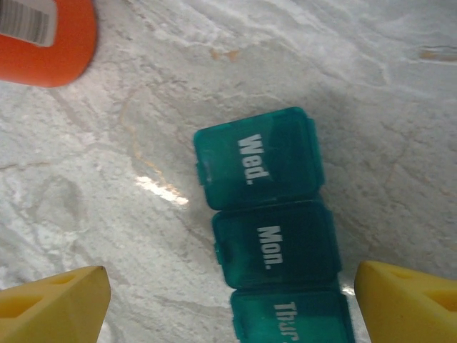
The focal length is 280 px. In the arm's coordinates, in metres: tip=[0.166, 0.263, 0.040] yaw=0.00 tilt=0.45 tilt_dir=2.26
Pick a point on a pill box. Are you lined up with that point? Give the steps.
Pill box: pixel (275, 236)
Spot straight below the gripper: (237, 269)
Error right in the image ≈ 0.014 m
Error up in the image ≈ 0.013 m
Image right, in the arm's axes = (cos(yaw), sin(yaw)) = (cos(0.00), sin(0.00)) = (1.000, 0.000)
Image up, in the arm's axes = (-sin(yaw), cos(yaw)) = (0.000, 1.000)
Move = error right × image right + error up × image up = 0.014 × (1.000, 0.000) + 0.013 × (0.000, 1.000) = (0.014, 0.013) m
Target = tip + move = (0.166, 0.263) + (0.014, 0.013) = (0.180, 0.276) m
Distance to move = √(0.014² + 0.013²) = 0.019 m
Lined up (within 0.02 m)? 0.019 < 0.02, so yes
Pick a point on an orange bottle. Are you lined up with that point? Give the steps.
Orange bottle: pixel (42, 36)
Spot straight below the gripper: (237, 269)
Error right in the image ≈ -0.068 m
Error up in the image ≈ 0.085 m
Image right, in the arm's axes = (cos(yaw), sin(yaw)) = (cos(0.00), sin(0.00)) = (1.000, 0.000)
Image up, in the arm's axes = (-sin(yaw), cos(yaw)) = (0.000, 1.000)
Move = error right × image right + error up × image up = -0.068 × (1.000, 0.000) + 0.085 × (0.000, 1.000) = (-0.068, 0.085) m
Target = tip + move = (0.166, 0.263) + (-0.068, 0.085) = (0.098, 0.348) m
Distance to move = √((-0.068)² + 0.085²) = 0.109 m
Lined up (within 0.02 m)? 0.109 ≥ 0.02, so no
